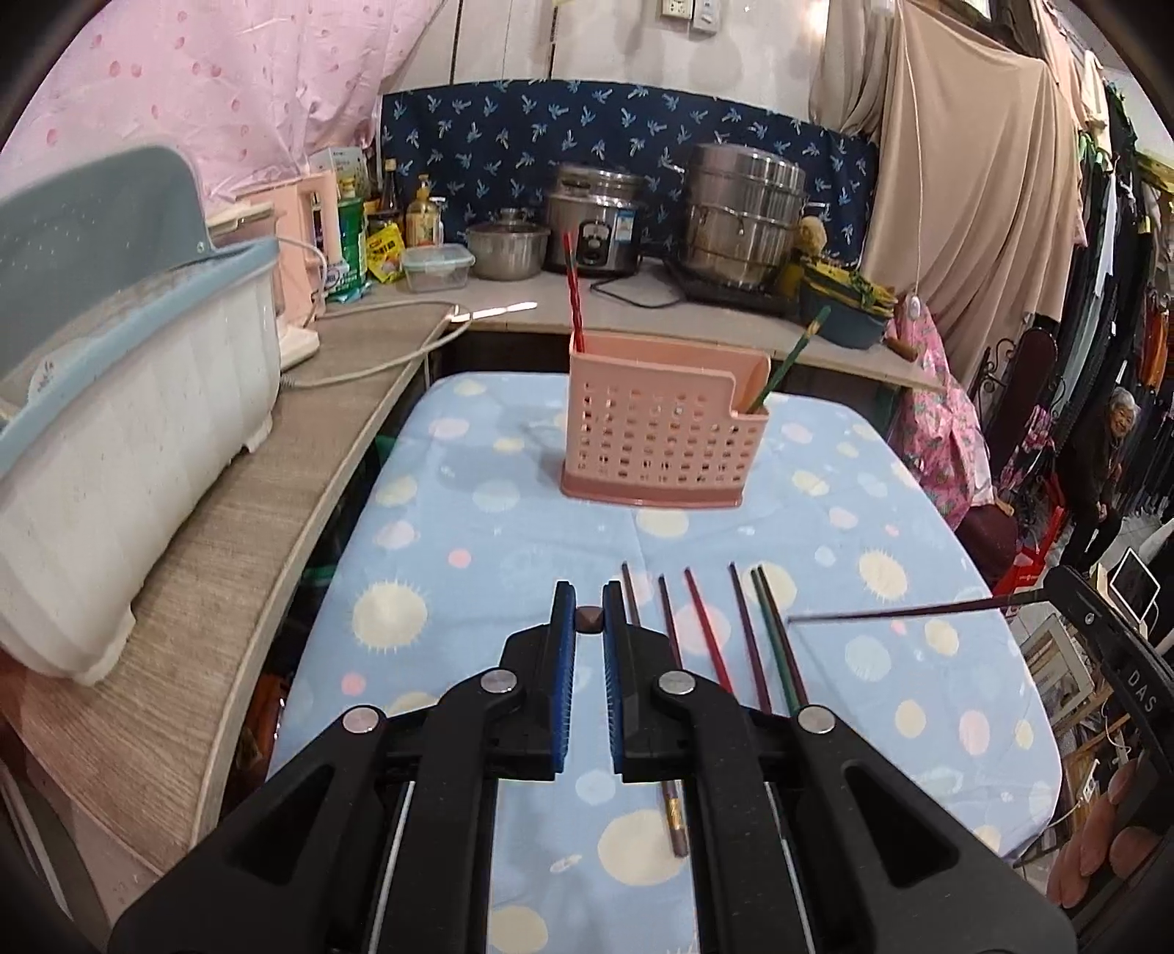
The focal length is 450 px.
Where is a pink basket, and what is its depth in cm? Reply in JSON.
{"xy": [658, 432], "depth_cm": 38.8}
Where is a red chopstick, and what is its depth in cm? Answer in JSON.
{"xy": [703, 617], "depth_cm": 33.4}
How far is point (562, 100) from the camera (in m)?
0.881
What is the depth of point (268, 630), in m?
0.223
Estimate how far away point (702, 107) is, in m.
0.887
